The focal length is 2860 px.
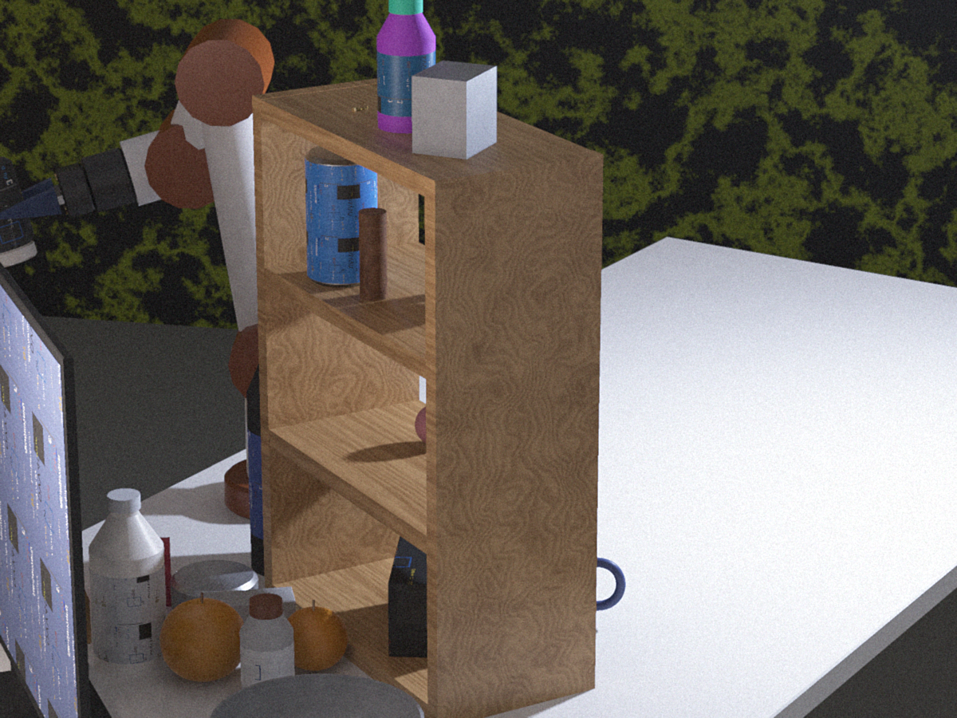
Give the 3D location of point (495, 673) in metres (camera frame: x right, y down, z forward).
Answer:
(0.015, 0.282, 2.566)

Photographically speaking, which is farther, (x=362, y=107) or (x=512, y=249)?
(x=362, y=107)

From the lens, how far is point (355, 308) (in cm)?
258.7

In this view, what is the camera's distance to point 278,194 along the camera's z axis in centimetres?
268.8

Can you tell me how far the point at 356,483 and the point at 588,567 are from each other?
8.93 inches

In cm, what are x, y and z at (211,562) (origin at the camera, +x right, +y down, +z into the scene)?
(-26.3, 20.0, 281.9)

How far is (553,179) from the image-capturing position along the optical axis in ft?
8.023

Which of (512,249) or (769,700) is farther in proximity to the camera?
(769,700)

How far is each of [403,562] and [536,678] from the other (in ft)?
0.581

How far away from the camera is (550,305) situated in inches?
97.69

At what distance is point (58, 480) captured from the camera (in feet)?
7.213

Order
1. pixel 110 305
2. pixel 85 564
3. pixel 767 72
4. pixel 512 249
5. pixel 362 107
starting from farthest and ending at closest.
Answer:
pixel 110 305 > pixel 767 72 > pixel 85 564 > pixel 362 107 > pixel 512 249

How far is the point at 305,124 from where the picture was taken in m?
2.578

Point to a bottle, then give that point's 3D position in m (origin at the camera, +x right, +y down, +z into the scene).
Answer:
(127,591), at (-0.322, 0.213, 2.620)

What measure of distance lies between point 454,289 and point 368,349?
1.237ft

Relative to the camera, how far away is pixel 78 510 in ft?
7.132

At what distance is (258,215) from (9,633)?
1.557 feet

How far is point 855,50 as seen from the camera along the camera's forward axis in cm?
579.3
